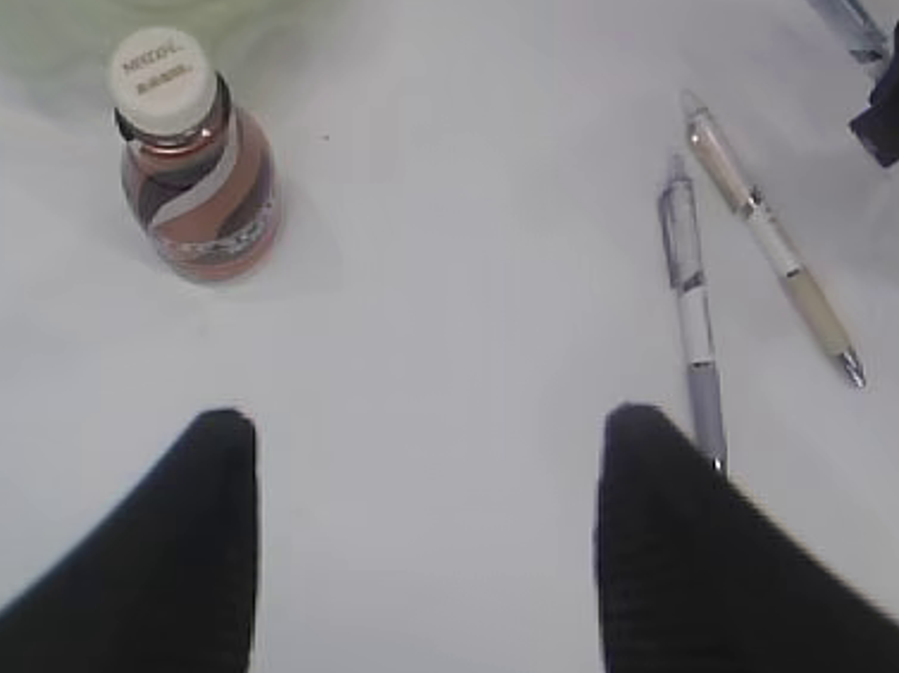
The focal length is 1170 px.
sideways move needed to align with the white cap at [163, 84]?
(A) right 7.9 centimeters (B) left 7.9 centimeters
=> B
What forward distance along the tool axis separates the fingertips from the white cap at [163, 84]?
(A) 24.7 centimeters (B) 43.4 centimeters
=> A
